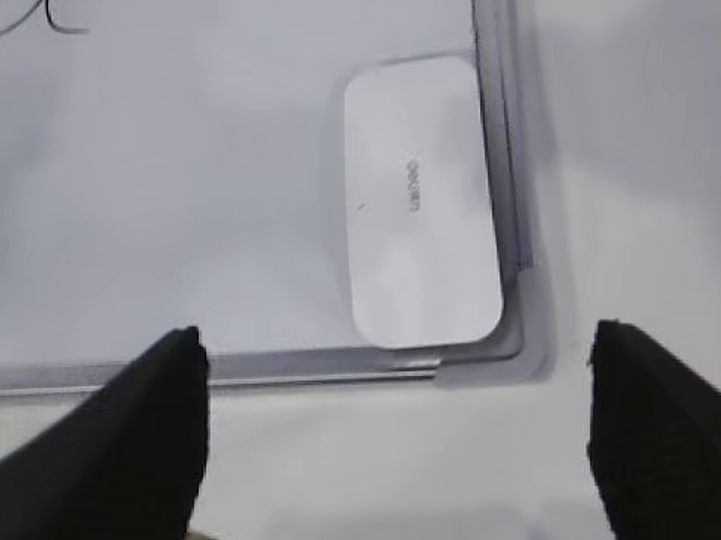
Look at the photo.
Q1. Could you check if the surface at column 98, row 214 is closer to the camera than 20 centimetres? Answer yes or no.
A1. No

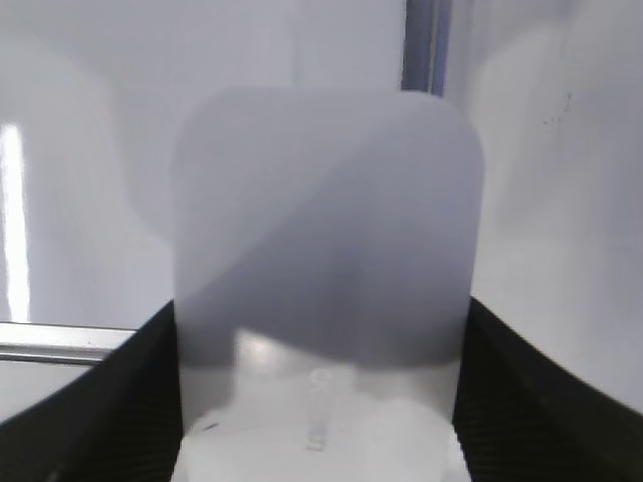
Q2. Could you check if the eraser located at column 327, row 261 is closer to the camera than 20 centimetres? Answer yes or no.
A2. Yes

